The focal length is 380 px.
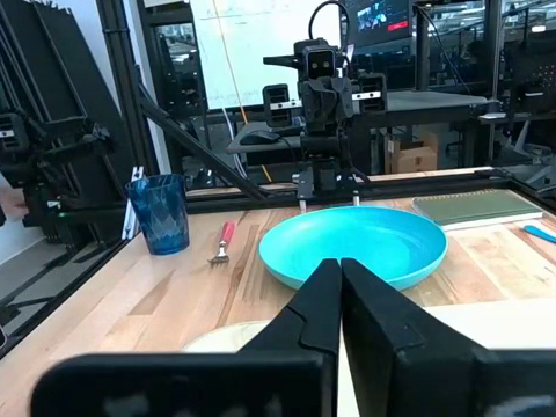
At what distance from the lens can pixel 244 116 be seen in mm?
3164

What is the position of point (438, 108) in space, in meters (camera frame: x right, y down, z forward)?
(0.481, -0.300, 1.096)

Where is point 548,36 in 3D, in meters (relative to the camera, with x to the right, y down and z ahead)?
(1.516, -0.967, 1.992)

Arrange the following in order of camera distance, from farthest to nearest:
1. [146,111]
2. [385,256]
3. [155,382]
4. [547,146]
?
[547,146] → [146,111] → [385,256] → [155,382]

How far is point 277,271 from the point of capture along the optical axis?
45.6 centimetres

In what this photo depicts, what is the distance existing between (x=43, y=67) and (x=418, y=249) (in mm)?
2866

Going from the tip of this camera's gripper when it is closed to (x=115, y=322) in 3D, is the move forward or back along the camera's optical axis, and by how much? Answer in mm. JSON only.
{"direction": "forward", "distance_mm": 349}

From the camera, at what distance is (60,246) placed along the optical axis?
119.52 inches

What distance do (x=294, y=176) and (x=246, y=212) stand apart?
0.20m

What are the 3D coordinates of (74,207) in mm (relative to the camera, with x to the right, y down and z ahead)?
(-450, -1, 877)

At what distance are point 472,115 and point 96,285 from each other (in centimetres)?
109.9

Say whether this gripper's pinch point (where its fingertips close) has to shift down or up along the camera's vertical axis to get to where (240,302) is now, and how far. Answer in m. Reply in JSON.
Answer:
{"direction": "down", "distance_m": 0.096}

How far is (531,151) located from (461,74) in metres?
0.95

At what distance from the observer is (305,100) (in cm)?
56.9

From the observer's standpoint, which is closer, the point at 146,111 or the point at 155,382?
the point at 155,382

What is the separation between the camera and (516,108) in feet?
7.18

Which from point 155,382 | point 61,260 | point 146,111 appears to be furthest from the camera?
point 61,260

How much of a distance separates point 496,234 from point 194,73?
334.6 centimetres

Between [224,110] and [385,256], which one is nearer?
[385,256]

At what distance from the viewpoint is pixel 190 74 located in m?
3.48

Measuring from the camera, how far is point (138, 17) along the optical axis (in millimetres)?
3344

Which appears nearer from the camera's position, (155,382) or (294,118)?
(155,382)

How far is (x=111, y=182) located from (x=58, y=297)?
2508mm

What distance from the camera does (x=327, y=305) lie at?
7.4 centimetres

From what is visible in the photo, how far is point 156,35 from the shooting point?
11.337 ft

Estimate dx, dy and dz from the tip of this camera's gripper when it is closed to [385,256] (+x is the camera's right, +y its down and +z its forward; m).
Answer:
(0.130, 0.047, 0.406)

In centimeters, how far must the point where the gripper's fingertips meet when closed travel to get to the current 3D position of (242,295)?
38.7
